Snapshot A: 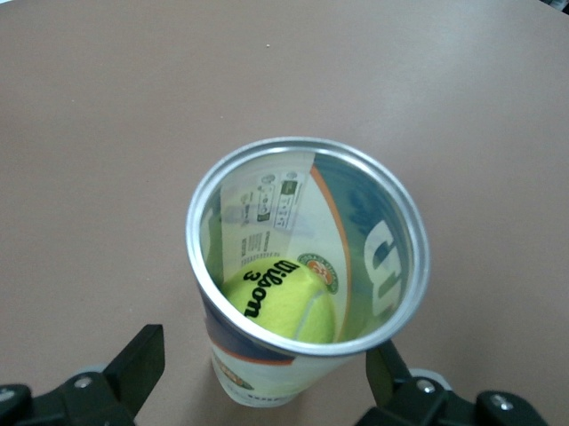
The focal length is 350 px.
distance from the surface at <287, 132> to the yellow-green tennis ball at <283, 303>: 28.3 centimetres
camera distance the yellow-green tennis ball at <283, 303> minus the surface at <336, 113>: -27.9 centimetres
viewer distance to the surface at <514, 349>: 32.2 centimetres
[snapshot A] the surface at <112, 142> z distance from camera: 35.5 centimetres
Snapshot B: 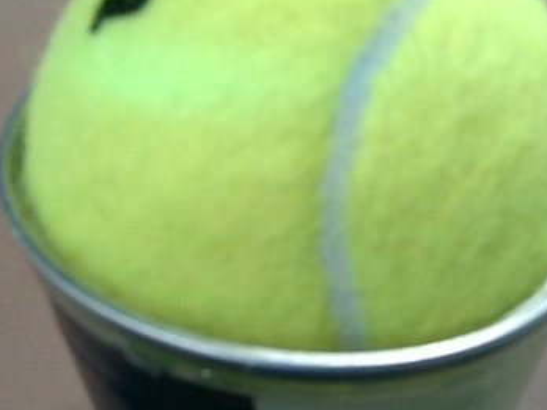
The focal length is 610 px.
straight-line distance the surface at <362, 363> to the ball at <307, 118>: 2.5 centimetres
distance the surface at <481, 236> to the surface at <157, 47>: 3.8 centimetres
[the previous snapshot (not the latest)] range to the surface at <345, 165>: 12.5 centimetres
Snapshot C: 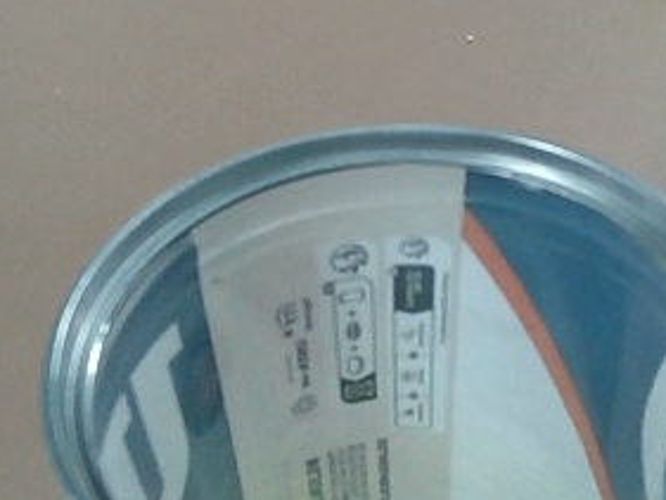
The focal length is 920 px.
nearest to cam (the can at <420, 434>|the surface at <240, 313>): the surface at <240, 313>
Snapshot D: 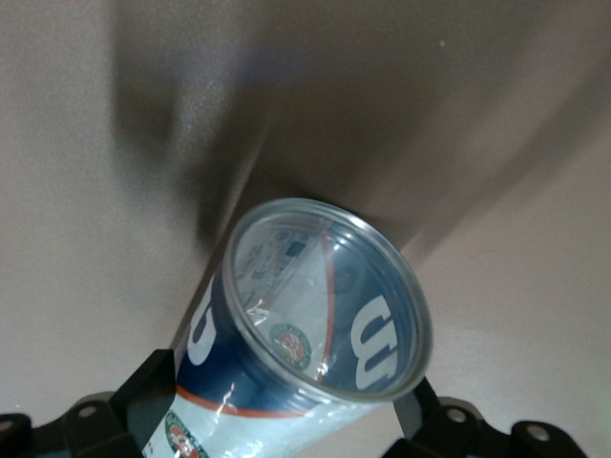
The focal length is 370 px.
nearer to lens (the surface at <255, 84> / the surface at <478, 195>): the surface at <255, 84>
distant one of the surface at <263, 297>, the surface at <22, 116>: the surface at <263, 297>
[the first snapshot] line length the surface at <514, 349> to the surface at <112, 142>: 44.5 centimetres
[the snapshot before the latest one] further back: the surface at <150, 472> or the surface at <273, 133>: the surface at <273, 133>
